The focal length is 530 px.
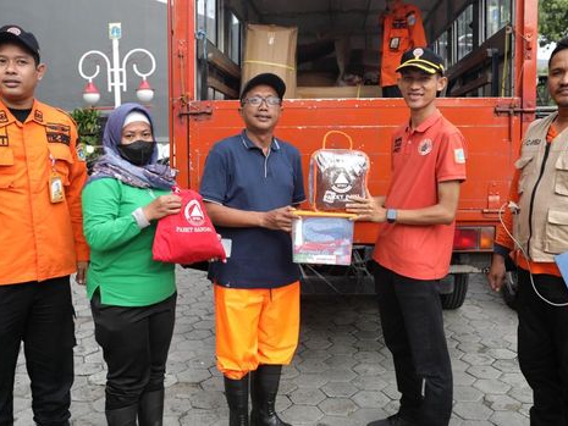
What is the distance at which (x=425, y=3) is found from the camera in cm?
540

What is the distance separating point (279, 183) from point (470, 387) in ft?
6.17

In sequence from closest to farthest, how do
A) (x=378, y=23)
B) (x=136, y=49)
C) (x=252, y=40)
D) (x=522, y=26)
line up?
(x=522, y=26) < (x=252, y=40) < (x=378, y=23) < (x=136, y=49)

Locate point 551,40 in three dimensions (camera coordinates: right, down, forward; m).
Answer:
(7.21, -4.64, 14.26)

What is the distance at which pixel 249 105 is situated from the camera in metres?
2.33

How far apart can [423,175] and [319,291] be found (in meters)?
1.43

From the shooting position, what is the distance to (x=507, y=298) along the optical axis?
4.83m

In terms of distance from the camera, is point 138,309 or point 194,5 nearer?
point 138,309

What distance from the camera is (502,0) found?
3.45 meters

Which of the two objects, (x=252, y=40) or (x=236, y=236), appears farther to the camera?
(x=252, y=40)

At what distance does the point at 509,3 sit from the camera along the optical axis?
3.23 metres

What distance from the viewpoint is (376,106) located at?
310cm

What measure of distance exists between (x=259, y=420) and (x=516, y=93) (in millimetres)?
2317

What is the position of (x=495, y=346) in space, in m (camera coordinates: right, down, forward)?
(1.57, 0.99, 3.93)

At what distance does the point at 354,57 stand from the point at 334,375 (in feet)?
13.3

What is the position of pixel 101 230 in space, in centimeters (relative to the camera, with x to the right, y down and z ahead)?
(-68, 6, 201)

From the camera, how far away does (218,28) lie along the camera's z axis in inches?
169

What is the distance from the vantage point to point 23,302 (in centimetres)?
220

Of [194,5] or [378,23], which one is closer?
[194,5]

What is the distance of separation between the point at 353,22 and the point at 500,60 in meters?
2.91

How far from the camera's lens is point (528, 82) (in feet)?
9.99

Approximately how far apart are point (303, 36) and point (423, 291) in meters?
4.50

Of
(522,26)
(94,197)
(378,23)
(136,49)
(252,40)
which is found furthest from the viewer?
(136,49)
